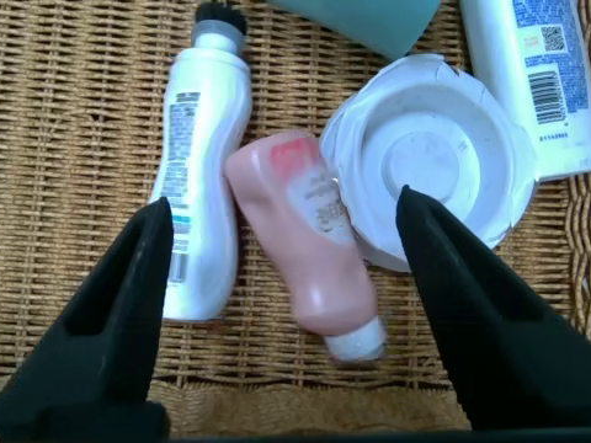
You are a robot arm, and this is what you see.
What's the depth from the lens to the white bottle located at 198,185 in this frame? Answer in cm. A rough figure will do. approx. 17cm
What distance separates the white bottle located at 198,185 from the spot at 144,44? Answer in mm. approx. 93mm
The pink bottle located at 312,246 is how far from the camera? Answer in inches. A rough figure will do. approx. 7in
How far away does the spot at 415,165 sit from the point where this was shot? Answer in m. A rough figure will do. approx. 0.21m
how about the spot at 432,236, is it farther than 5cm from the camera yes
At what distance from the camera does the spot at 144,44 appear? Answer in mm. approx. 204mm
